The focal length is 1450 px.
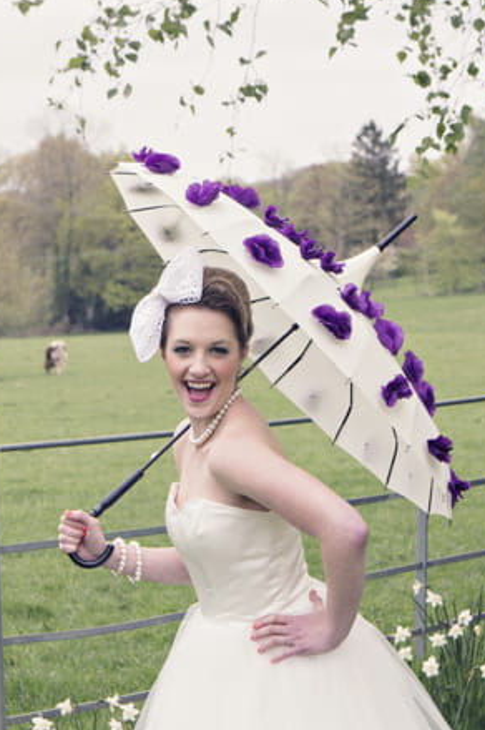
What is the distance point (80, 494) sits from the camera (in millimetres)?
15947

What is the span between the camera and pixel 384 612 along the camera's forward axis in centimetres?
945

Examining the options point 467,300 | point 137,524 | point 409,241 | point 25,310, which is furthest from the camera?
point 409,241

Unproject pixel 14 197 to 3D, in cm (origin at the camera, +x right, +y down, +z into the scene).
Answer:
(-1022, -747, 6563)

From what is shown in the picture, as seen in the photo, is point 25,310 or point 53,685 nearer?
point 53,685

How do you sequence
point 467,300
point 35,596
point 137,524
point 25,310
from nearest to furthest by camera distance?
point 35,596, point 137,524, point 25,310, point 467,300

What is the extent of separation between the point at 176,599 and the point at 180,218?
6.61 metres

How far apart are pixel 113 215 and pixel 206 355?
55.3 metres

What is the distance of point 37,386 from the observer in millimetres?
32819

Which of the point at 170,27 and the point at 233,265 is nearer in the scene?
the point at 233,265

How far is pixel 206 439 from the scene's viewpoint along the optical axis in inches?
131

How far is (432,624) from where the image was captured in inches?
276

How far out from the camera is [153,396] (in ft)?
96.4

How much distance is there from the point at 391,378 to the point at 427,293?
6800cm

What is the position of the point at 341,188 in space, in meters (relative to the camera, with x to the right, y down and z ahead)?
(4.65, -8.26, 69.61)

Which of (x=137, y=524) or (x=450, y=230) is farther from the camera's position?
(x=450, y=230)

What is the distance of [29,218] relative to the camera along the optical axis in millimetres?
63451

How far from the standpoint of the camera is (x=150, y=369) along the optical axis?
1483 inches

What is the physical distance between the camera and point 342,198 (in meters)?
69.4

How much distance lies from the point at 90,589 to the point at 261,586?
24.6 feet

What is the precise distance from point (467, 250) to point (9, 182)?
22222 mm

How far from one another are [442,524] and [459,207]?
61751mm

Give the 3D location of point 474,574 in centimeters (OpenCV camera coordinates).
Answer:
(174, 157, 1086)
